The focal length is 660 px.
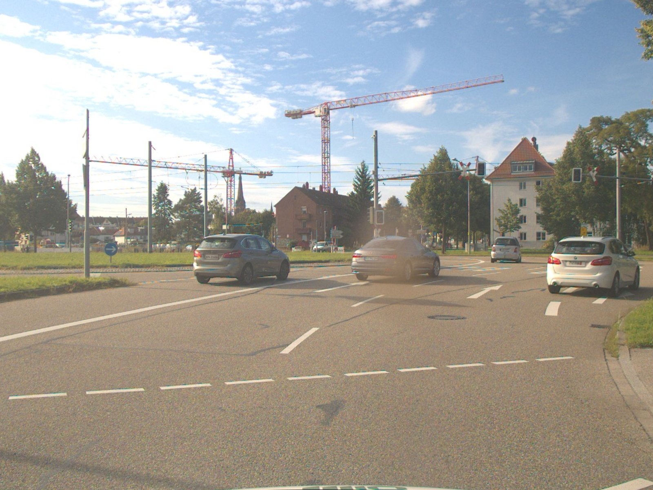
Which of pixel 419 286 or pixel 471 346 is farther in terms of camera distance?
pixel 419 286

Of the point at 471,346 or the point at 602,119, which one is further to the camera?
the point at 602,119

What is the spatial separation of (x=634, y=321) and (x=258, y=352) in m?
6.23

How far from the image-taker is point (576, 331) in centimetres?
1114

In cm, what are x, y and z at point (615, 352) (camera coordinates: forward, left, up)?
(918, -400, -142)

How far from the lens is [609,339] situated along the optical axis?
998 centimetres

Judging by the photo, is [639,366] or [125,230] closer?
[639,366]

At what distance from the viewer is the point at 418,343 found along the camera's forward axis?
9.74m

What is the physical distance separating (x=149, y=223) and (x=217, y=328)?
42.5m

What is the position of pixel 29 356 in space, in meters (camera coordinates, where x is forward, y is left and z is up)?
(8.23, 3.71, -1.34)

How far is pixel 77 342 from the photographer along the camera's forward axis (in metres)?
9.36

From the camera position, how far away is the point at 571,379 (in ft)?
24.4

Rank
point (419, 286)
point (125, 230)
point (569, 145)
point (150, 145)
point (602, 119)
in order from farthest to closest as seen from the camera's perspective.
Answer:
point (602, 119) → point (569, 145) → point (150, 145) → point (125, 230) → point (419, 286)

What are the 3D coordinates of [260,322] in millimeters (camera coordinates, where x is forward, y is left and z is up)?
(11996, 1212, -1341)

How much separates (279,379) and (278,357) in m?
1.46

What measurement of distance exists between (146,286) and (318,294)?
5.60 metres

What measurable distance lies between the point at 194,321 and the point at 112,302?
12.4ft

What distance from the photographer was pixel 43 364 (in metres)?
7.84

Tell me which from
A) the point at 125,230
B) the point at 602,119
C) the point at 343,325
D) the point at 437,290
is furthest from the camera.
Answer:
the point at 602,119

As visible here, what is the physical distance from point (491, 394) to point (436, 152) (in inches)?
2913

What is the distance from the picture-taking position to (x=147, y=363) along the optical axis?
799 centimetres

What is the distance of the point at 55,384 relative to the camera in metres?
6.71

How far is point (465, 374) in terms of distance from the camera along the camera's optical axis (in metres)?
7.51
